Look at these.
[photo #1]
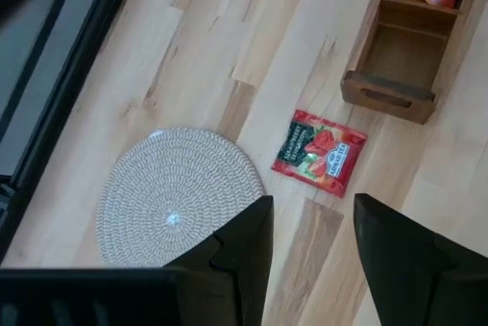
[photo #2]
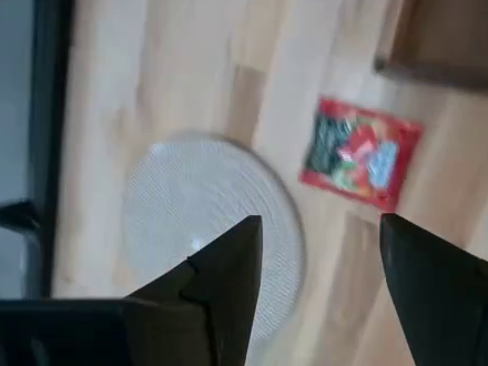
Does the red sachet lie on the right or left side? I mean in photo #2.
Right
